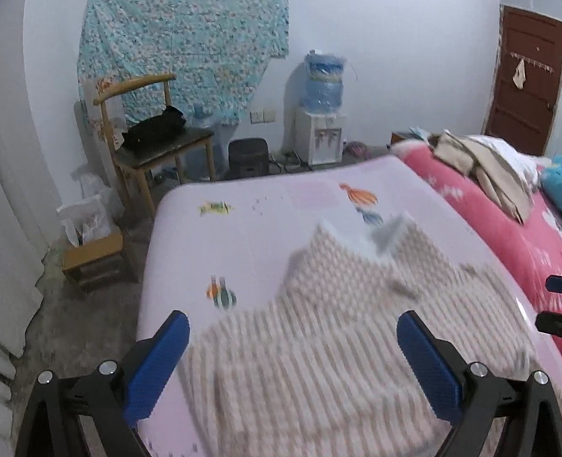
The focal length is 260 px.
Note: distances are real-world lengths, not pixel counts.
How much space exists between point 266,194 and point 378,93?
1.657 m

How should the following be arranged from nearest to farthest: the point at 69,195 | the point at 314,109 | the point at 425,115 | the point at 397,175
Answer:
1. the point at 397,175
2. the point at 69,195
3. the point at 314,109
4. the point at 425,115

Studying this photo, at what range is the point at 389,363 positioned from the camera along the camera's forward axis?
20.0 cm

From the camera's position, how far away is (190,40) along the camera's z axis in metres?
1.108

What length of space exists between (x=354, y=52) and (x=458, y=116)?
1.360m

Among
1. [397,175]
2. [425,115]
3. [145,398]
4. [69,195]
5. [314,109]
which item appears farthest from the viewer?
[425,115]

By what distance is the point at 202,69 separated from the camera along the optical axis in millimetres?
1240

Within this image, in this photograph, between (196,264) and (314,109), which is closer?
(196,264)

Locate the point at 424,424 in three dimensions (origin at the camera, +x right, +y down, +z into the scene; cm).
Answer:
(12.2, 16.6, 14.6)

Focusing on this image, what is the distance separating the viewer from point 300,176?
54.5 cm

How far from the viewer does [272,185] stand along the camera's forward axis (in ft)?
1.690

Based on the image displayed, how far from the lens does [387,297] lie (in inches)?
11.08

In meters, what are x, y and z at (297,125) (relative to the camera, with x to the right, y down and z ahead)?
(0.104, -0.695, 1.637)

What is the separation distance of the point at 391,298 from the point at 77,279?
103.8 centimetres

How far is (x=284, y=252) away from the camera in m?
0.367

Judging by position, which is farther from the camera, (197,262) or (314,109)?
(314,109)

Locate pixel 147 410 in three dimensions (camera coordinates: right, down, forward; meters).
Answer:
(-0.043, 0.056, 0.058)

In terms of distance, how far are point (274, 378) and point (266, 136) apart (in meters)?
1.653

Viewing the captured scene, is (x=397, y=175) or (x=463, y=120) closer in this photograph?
(x=397, y=175)

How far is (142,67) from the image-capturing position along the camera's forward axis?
1093mm

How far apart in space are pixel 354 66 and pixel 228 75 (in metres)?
0.848

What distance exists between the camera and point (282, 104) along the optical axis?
1.548 metres

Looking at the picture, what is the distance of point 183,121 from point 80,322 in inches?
36.91
